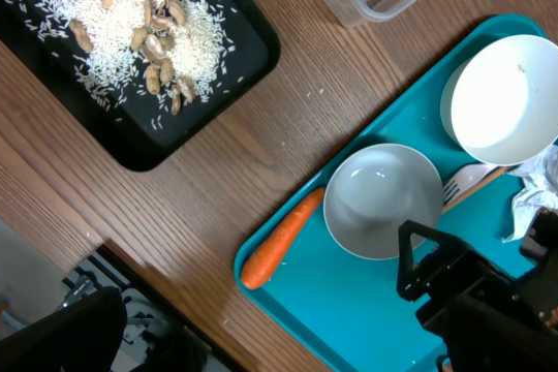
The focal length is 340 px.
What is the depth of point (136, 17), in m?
0.302
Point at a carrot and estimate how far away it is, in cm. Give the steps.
Position in the image: (261, 264)
Edge pixels: (245, 286), (323, 188)
Apparent span = sqrt((323 - 245)**2 + (286 - 188)**2) = 125 px
Physical span ~ 13.5 cm
Distance = focal length * physical span / apparent span = 340 * 13.5 / 125 = 36.7 cm
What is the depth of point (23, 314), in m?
1.217
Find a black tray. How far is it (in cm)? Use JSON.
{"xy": [141, 145], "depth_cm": 34.3}
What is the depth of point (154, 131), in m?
0.340
